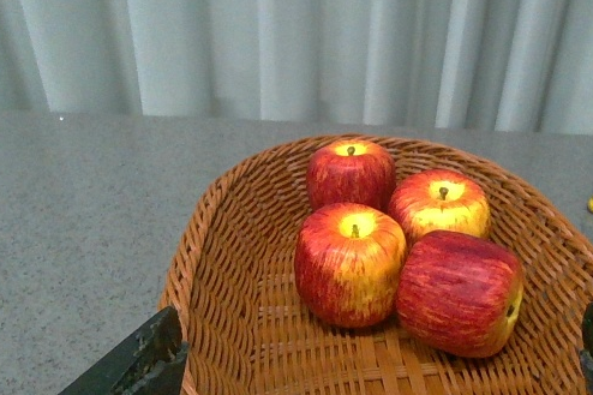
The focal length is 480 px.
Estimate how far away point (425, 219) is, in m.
0.307
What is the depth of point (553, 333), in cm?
27.2
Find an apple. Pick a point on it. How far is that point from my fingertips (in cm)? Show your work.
Where the fingertips would meet: pixel (372, 312), depth ≈ 10.2 cm
Apple: pixel (459, 293), depth ≈ 24.2 cm
Ahead = object depth - fingertip depth = 24.2 - 10.2 = 14.0 cm
Right of the fingertips ≈ 5.6 cm
Down from the fingertips ≈ 2.0 cm
Distance = sqrt(ahead^2 + right^2 + down^2) = sqrt(14.0^2 + 5.6^2 + 2.0^2) = 15.2 cm
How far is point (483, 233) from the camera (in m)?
0.312
